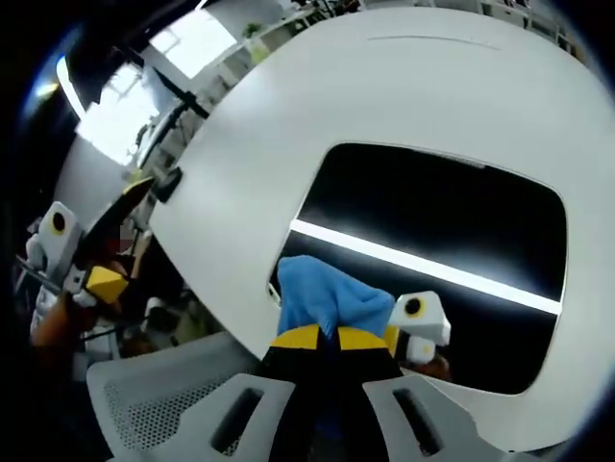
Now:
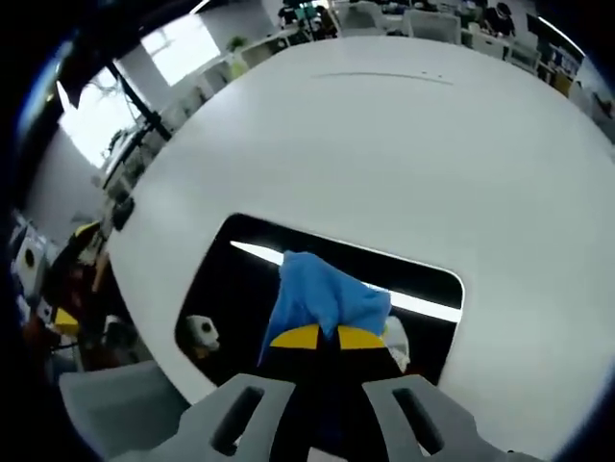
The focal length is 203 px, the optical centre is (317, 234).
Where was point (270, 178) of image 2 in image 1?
[368, 113]
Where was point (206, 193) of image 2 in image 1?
[287, 136]
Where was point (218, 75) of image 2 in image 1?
[239, 62]
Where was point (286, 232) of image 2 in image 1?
[411, 152]
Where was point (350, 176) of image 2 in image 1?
[449, 111]
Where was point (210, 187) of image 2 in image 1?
[292, 130]
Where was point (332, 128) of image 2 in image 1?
[412, 76]
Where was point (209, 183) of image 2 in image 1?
[289, 127]
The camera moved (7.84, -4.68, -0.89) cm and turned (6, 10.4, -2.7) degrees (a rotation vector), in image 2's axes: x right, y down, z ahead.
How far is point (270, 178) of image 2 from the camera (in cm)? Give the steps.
Same point in image 1: (368, 113)
Lens distortion: too large to triangulate
Estimated depth ~ 21.9 cm
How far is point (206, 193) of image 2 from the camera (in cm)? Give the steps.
Same point in image 1: (287, 136)
Lens distortion: too large to triangulate
Estimated depth ~ 24.6 cm
